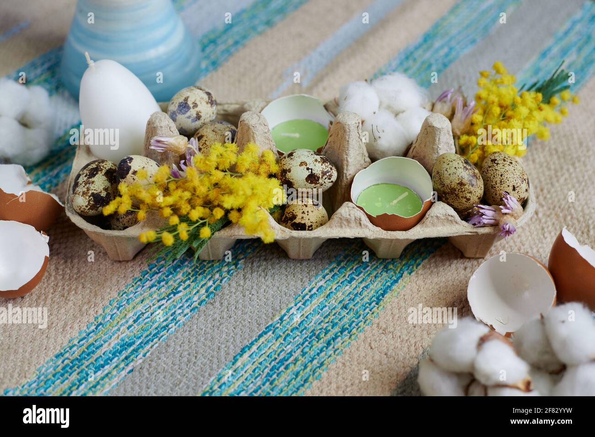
From one end to the other, the speckled quail egg at (x=306, y=170) is roughly 1.2 inches.
The span of the speckled quail egg at (x=306, y=170) from edge to edge is 0.8 inches.
The estimated length of the green tealight candle at (x=390, y=200) is 1.4 inches.
Relative to the camera, the green tealight candle at (x=390, y=200) sits at a depth of 17.7 inches.
The distance between the lens and the cardboard egg carton at (x=333, y=197) is 18.2 inches.
